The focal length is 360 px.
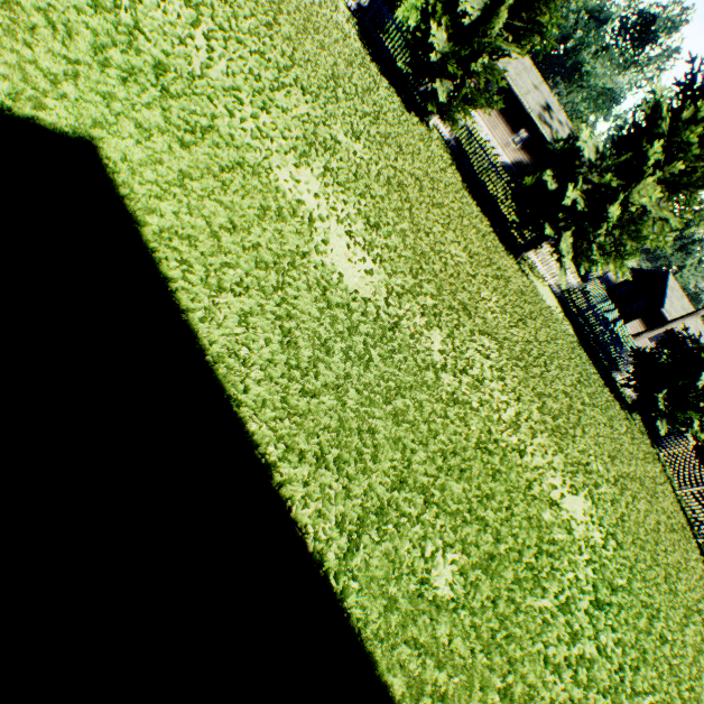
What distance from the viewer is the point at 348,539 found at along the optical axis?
3.03m

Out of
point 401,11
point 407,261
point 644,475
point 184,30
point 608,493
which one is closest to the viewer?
point 184,30

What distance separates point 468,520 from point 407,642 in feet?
5.65

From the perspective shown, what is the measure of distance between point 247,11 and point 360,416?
8.27 m

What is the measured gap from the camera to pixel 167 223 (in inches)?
126

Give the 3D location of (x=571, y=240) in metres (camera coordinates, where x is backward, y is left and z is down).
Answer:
(-12.47, -7.64, -3.88)

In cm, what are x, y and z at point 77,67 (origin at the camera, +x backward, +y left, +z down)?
(-332, 253, -262)

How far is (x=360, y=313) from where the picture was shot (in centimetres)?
466

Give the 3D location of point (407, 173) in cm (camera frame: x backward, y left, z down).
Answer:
(-963, -149, -479)

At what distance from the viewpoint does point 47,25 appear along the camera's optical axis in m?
3.29

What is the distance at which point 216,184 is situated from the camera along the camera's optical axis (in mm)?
3889

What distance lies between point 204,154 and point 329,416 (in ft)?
10.6

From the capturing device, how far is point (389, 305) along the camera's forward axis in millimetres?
5372

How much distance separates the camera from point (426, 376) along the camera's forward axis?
17.0 ft

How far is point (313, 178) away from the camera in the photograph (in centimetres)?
572

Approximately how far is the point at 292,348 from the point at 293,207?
2.28 meters

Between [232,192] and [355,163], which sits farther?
[355,163]

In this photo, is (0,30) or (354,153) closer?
(0,30)

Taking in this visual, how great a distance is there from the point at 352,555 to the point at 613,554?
6.92 meters

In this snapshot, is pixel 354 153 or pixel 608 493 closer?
pixel 354 153

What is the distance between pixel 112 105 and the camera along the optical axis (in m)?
3.42

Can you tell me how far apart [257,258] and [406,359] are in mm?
2349

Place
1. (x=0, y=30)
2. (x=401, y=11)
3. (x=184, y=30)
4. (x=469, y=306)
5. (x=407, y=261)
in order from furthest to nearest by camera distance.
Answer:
1. (x=401, y=11)
2. (x=469, y=306)
3. (x=407, y=261)
4. (x=184, y=30)
5. (x=0, y=30)
